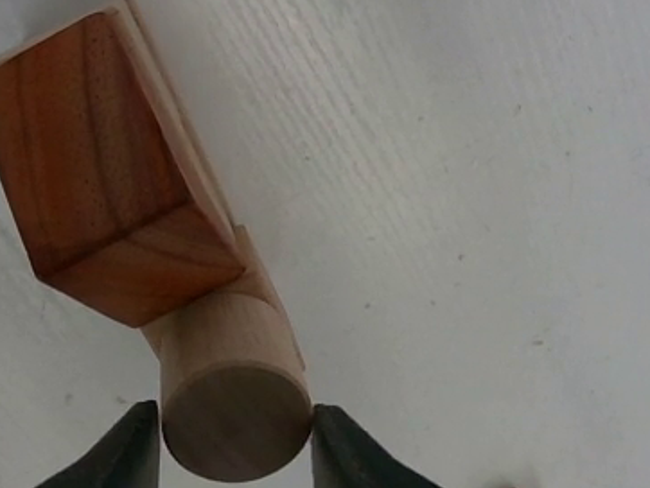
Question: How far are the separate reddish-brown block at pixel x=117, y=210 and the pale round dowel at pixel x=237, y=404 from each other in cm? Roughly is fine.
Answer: 4

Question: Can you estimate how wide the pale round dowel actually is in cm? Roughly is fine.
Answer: 3

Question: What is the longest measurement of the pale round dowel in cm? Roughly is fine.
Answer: 4

